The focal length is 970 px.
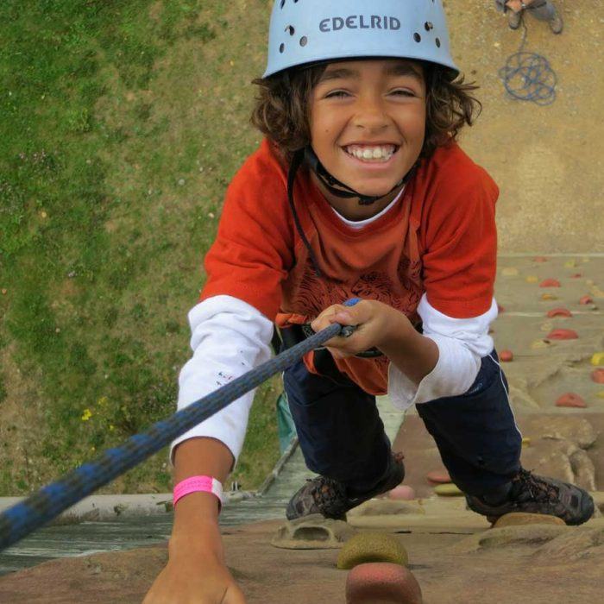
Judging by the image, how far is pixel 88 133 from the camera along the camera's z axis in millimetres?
8680

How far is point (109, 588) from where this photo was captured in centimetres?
186

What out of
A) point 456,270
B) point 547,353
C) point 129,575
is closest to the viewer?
point 129,575

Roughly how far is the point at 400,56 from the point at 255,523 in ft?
6.23

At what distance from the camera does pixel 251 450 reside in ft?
24.3

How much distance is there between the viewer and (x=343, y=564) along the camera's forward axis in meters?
2.11

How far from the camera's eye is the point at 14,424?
8.02 metres

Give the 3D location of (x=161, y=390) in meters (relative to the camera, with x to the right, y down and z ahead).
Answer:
(-1.12, 0.70, 7.75)

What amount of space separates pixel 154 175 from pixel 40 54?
1.87m

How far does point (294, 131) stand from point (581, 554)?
126cm

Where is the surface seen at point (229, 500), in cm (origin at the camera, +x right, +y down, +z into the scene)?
(-34, 93, 459)

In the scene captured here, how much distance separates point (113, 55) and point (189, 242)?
2.15 meters

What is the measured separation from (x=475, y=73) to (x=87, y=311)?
3833mm

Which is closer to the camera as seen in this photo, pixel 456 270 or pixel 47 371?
pixel 456 270

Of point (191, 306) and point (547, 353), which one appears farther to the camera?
point (191, 306)

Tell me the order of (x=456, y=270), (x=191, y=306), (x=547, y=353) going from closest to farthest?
(x=456, y=270) → (x=547, y=353) → (x=191, y=306)

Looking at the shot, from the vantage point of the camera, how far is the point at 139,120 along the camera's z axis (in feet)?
28.3

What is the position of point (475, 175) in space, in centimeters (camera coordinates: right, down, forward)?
(46, -33, 258)

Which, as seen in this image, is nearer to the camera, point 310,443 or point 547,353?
point 310,443

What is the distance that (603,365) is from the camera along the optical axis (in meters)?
5.27

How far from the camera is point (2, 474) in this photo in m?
8.02

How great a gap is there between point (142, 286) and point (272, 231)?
223 inches

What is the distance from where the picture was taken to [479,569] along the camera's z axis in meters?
2.10
